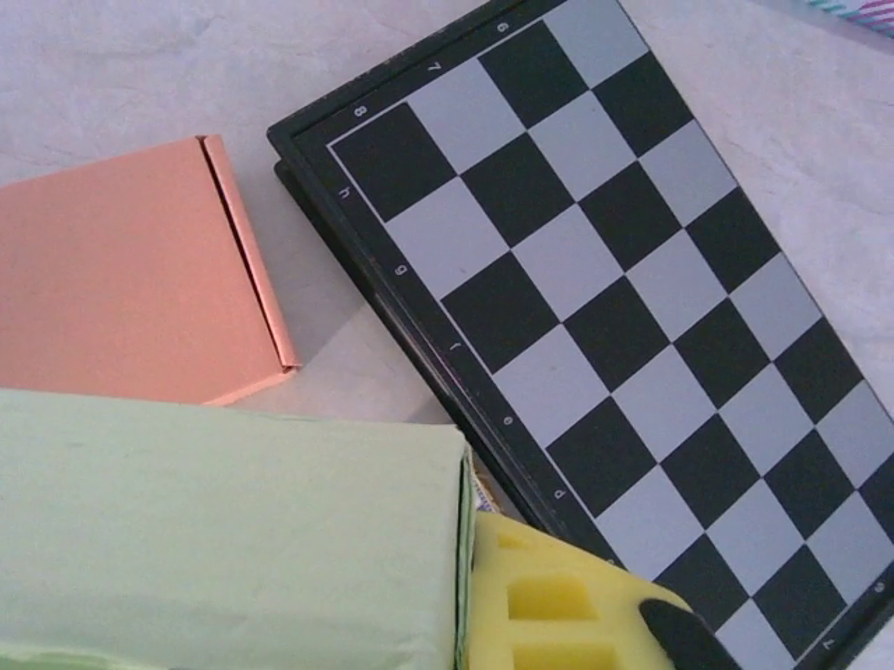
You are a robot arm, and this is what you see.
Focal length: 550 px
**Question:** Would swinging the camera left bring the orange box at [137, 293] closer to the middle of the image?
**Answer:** yes

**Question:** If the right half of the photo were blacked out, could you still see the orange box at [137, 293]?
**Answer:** yes

